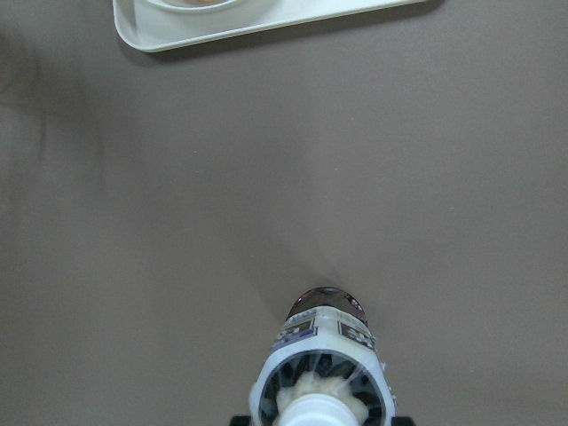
- What depth would a depth sensor at the camera report for the spot at pixel (x=285, y=155)? Tell me briefly.
- The camera is separated from the spot at pixel (x=285, y=155) by 35.0cm.
- What depth would a depth sensor at the camera report for the spot at pixel (x=192, y=89)? Tell me briefly.
- The camera is separated from the spot at pixel (x=192, y=89) by 36.4cm.
- What depth would a depth sensor at the camera report for the spot at pixel (x=89, y=196)? Tell me briefly.
- The camera is separated from the spot at pixel (x=89, y=196) by 36.9cm.
- What depth would a depth sensor at the camera report for the spot at pixel (x=43, y=176)? Tell me briefly.
- The camera is separated from the spot at pixel (x=43, y=176) by 37.5cm.
